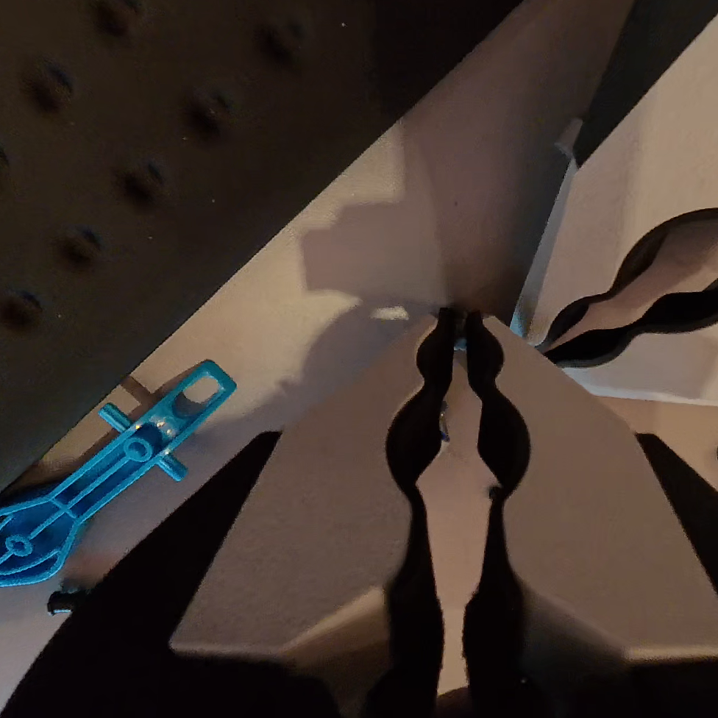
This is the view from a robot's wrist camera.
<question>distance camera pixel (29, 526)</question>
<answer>193mm</answer>
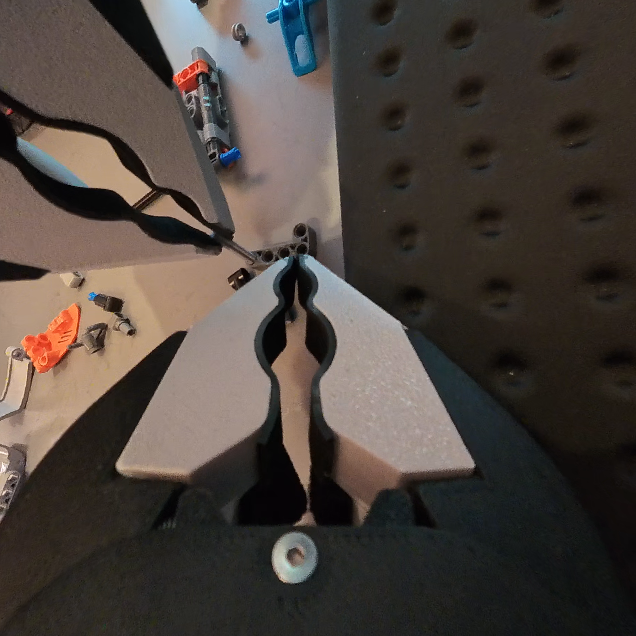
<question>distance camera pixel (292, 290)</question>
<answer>126mm</answer>
